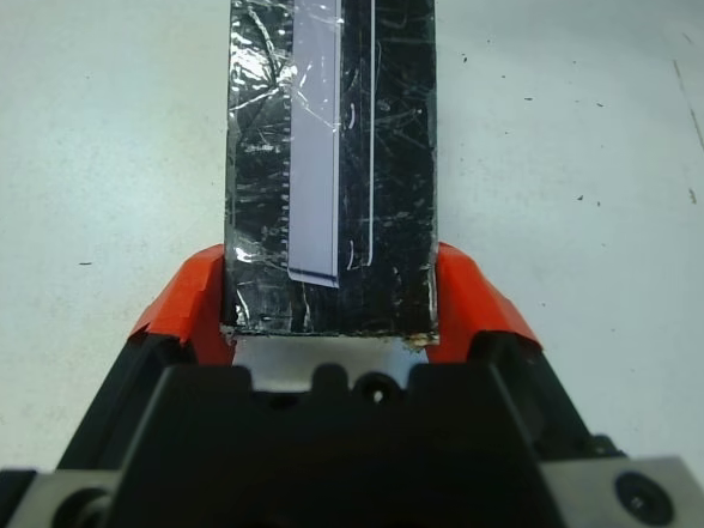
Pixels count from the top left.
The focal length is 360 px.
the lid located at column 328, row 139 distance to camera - 10.7 centimetres
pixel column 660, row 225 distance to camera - 17.4 centimetres
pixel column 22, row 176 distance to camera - 13.4 centimetres
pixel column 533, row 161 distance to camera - 17.2 centimetres
